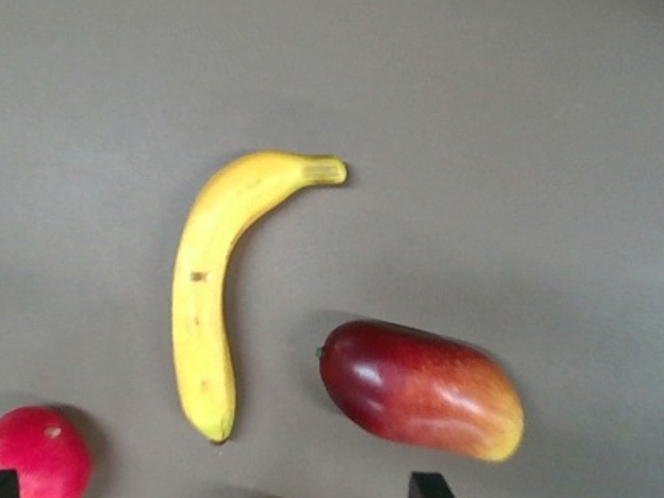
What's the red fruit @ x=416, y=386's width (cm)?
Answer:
6 centimetres.
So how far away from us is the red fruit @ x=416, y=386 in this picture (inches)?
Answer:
14 inches.
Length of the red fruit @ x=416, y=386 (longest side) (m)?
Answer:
0.12 metres.
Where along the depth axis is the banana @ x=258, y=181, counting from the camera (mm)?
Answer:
395 millimetres.
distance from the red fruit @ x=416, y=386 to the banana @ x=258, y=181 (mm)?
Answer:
149 millimetres.
